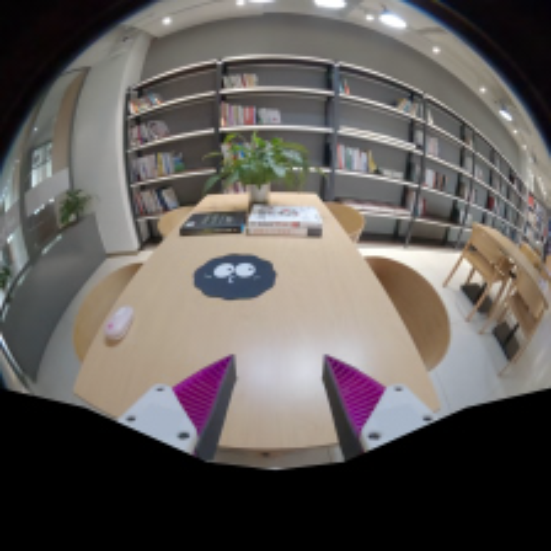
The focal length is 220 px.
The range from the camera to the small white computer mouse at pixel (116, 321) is 0.360 m.
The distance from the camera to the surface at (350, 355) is 0.358 m.
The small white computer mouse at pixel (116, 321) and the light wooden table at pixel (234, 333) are 0.267 m apart.
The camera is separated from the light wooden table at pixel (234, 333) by 0.400 m.
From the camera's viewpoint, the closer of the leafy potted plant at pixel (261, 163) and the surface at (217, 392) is the surface at (217, 392).
